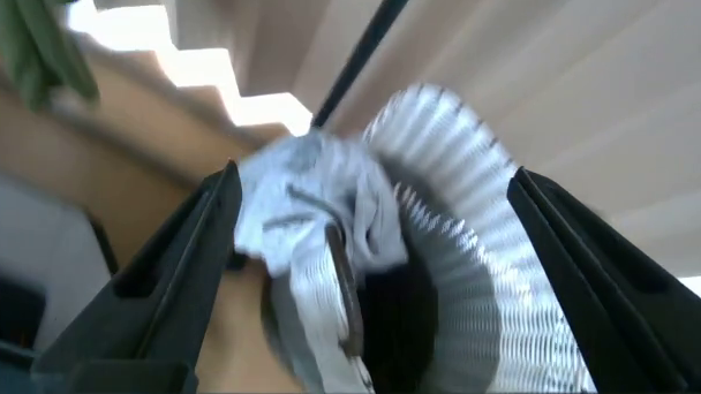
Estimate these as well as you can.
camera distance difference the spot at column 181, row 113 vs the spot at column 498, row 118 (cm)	16
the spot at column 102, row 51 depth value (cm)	78
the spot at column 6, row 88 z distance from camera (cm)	72
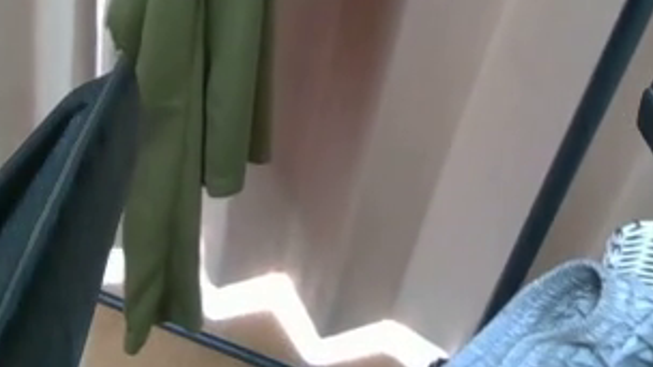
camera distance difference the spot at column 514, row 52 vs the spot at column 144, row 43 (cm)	32
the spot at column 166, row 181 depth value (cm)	52
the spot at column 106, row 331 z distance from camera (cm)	99
